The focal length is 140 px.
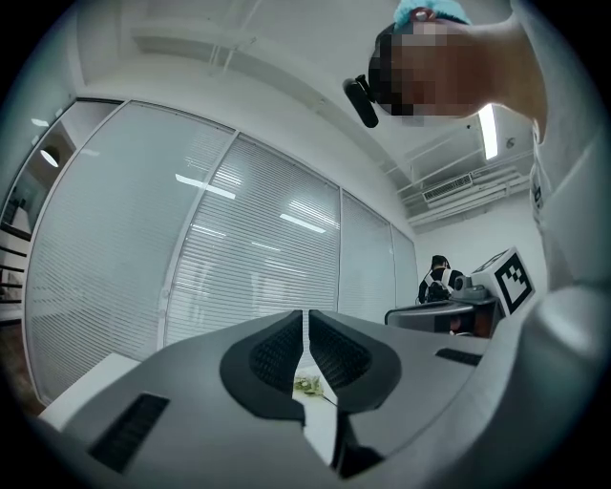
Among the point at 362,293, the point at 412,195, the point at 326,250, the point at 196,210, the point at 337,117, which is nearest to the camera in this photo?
the point at 196,210

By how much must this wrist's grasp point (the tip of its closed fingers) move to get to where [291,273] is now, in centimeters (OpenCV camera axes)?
(-10.2, 13.8, 79.5)

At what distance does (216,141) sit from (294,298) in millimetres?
1175

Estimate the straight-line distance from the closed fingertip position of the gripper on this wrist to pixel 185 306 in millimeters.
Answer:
768

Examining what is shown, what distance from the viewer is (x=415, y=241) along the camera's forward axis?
2592 millimetres

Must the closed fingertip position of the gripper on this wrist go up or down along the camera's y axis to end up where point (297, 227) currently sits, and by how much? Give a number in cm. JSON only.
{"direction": "up", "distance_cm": 16.6}

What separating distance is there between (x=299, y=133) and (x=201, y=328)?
5.713 feet

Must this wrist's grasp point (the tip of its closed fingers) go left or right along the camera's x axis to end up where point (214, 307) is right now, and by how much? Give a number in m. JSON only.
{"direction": "left", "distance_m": 0.470}

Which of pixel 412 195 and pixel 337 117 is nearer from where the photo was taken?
pixel 337 117

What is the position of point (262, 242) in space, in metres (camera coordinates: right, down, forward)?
(-0.265, -0.010, 0.842)

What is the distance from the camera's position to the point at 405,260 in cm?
203.6

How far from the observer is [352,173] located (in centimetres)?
163.2

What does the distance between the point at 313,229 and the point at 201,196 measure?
2.527 feet

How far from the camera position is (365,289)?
1.271 metres

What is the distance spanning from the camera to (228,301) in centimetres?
66.6

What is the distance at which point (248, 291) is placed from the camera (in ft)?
2.416

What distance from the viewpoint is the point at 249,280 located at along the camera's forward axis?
0.754 meters

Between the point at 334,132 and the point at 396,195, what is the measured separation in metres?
1.705

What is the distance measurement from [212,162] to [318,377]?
5.209 ft

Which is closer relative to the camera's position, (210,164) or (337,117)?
(210,164)

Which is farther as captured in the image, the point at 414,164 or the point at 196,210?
the point at 414,164

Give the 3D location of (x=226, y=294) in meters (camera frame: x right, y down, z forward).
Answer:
(-0.412, 0.265, 0.670)

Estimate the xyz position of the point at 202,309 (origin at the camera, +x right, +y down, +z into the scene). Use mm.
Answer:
(-509, 327, 584)

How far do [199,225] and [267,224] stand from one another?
39.8 cm

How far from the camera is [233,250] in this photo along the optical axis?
738 millimetres

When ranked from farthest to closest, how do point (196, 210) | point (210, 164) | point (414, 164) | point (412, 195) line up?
point (412, 195) → point (414, 164) → point (210, 164) → point (196, 210)

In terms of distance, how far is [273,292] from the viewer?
0.813m
